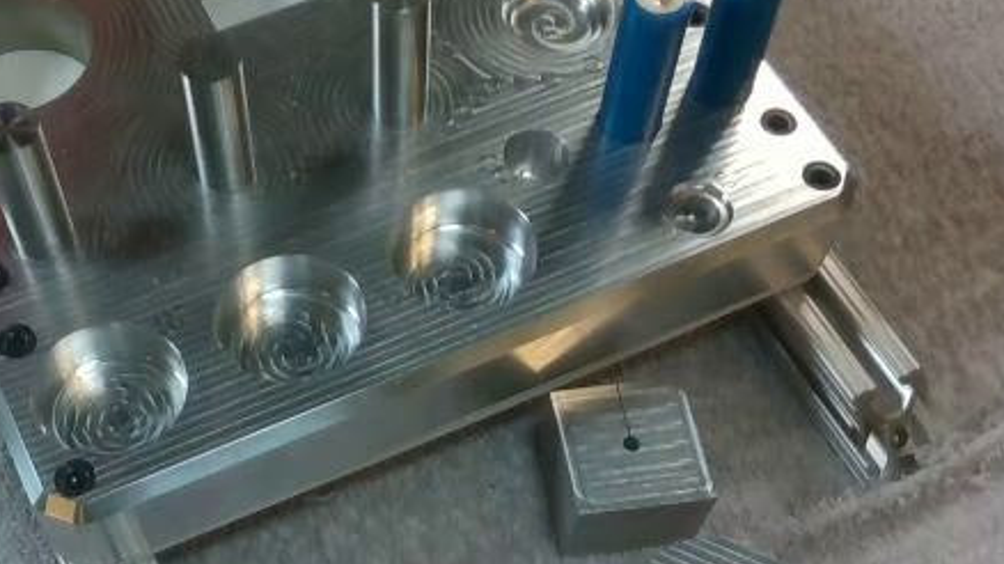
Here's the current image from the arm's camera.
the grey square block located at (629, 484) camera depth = 38.4 cm
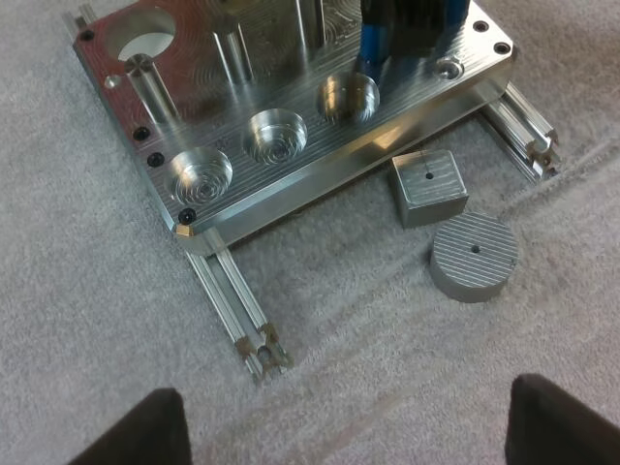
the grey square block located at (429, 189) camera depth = 37.2 cm
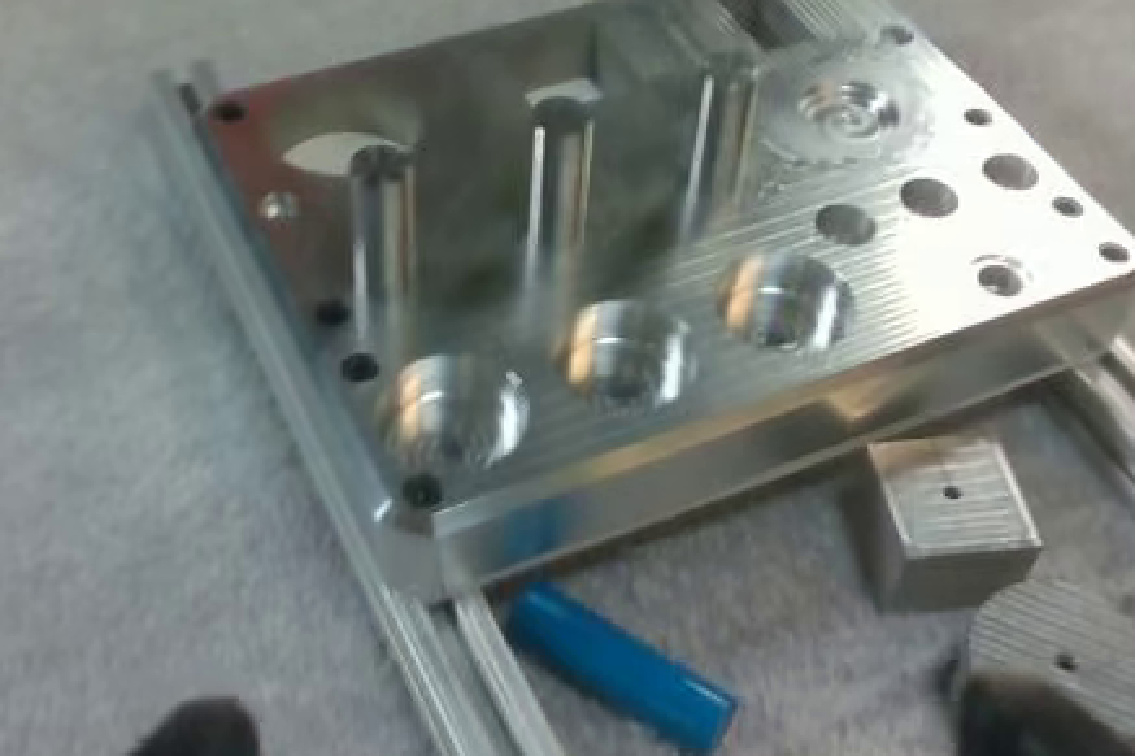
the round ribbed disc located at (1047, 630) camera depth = 41.9 cm
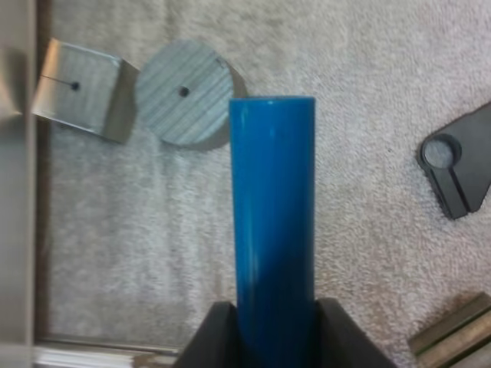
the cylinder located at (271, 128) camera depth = 7.9 cm
